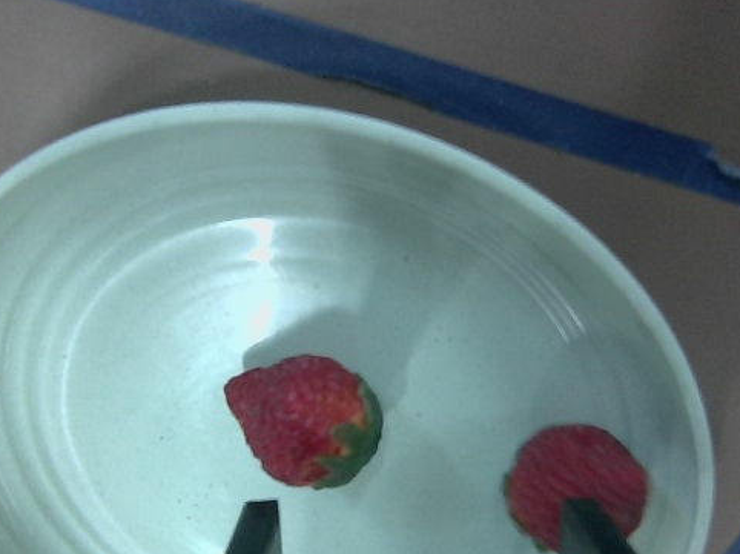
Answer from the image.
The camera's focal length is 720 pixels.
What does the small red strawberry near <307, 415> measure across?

approximately 0.030 m

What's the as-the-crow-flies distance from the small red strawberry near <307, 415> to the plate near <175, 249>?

approximately 0.049 m

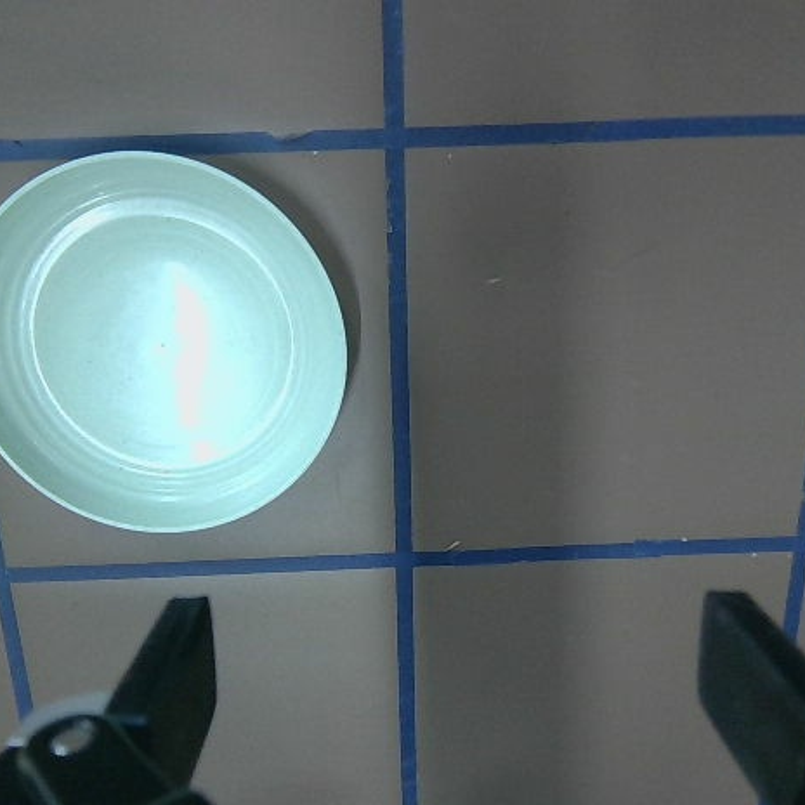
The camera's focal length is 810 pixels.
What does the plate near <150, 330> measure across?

approximately 0.198 m

